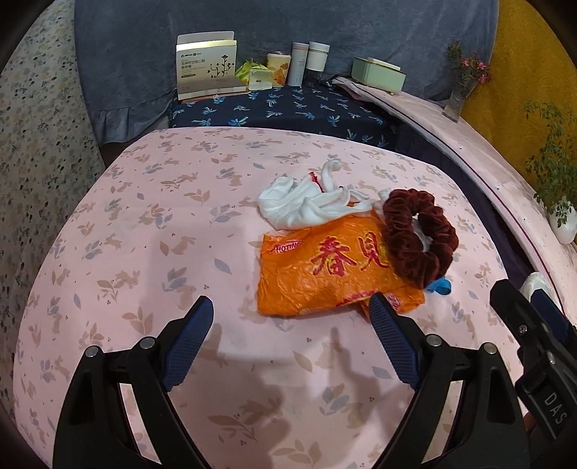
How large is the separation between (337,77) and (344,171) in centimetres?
74.9

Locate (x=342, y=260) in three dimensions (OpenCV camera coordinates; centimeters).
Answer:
(4.0, 2.0, 16.4)

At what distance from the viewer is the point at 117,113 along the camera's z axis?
48.8 cm

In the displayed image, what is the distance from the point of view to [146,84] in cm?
49.2

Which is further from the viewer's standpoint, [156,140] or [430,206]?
[156,140]

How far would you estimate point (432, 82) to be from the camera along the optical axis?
2.558 feet

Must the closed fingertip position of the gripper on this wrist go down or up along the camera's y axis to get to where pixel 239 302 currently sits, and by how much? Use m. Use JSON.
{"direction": "down", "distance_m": 0.020}

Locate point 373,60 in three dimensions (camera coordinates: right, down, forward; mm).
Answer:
(313, -642, 591)

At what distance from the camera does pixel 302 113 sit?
52.8cm

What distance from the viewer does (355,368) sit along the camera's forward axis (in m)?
0.14

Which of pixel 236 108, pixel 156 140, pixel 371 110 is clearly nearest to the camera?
pixel 156 140

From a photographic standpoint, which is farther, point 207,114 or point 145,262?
point 207,114

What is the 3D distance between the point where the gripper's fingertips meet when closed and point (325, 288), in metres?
0.04

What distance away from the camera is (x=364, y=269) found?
0.16 m

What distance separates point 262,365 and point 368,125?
69.0 cm

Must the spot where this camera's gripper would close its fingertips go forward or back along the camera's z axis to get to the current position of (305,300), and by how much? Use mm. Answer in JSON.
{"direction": "forward", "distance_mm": 23}

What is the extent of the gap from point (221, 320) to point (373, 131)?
2.300ft

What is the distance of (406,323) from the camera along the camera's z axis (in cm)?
8.1

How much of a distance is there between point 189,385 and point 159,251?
0.13 metres

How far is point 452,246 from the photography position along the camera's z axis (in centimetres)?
15.6

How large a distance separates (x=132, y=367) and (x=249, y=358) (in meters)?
0.10

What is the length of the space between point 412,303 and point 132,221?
11.80 inches

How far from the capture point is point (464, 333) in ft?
0.54

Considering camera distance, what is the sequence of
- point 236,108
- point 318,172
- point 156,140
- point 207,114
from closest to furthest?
point 318,172
point 156,140
point 207,114
point 236,108

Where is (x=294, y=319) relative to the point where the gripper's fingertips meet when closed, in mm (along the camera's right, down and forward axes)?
(4, 32, 35)

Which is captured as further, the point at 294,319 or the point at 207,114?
the point at 207,114

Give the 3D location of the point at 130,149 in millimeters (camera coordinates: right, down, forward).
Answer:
(-292, -156, 309)
